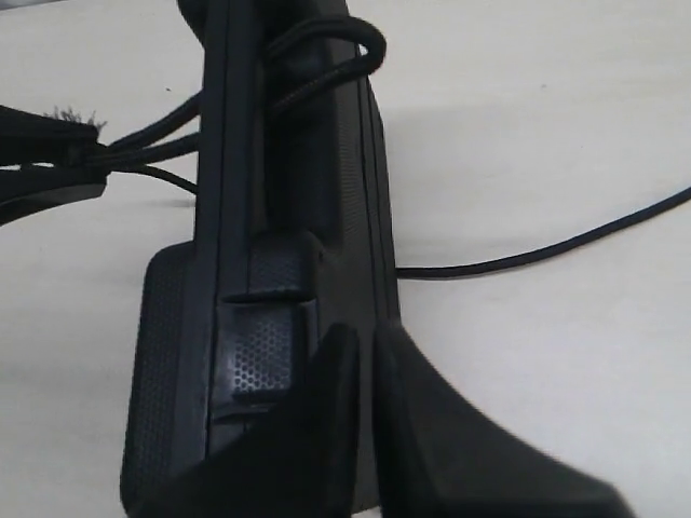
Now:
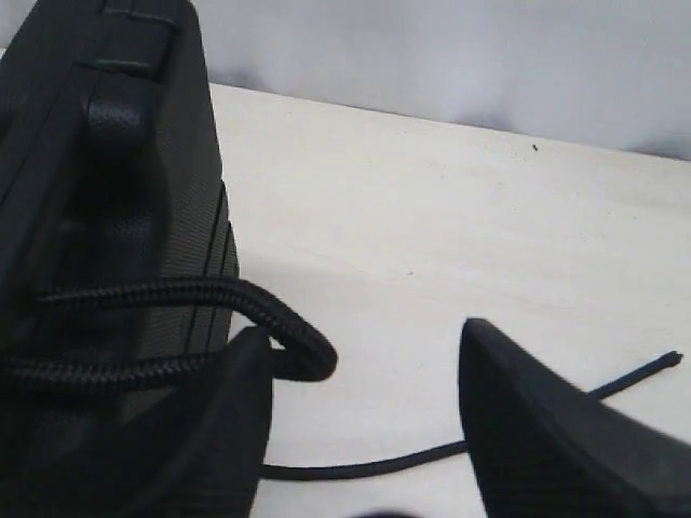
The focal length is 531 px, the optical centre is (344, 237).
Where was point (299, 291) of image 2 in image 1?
[438, 130]
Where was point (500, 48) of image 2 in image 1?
out of view
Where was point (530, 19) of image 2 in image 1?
out of view
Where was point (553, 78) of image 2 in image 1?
out of view
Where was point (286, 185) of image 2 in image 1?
[404, 39]
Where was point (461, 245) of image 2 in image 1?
[590, 47]
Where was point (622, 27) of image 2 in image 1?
out of view
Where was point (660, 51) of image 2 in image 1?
out of view
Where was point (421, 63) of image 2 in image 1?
out of view
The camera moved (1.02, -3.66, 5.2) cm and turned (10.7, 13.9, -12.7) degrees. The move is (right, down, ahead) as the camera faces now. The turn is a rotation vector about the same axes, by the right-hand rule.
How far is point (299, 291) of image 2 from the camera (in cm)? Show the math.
Same point in image 1: (438, 130)
Lens distortion: small
With the camera's turn undone = (438, 130) rotated by (-10.7, -13.9, 12.7) degrees = (318, 240)
Disparity in y = 240 - 291 = -51 px
Pixels from centre = 240 - 237 = 3 px
Depth = (focal length × move down - pixels from centre × move ahead) / disparity = (531 × (-3.66) - 3 × 5.2) / (-51) = (-1943.46 - 15.6) / (-51) = -1959.06 / (-51) = 38.4 cm
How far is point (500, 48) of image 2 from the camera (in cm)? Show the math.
Same point in image 1: out of view, so can't triangulate
Depth ≈ 42.3 cm
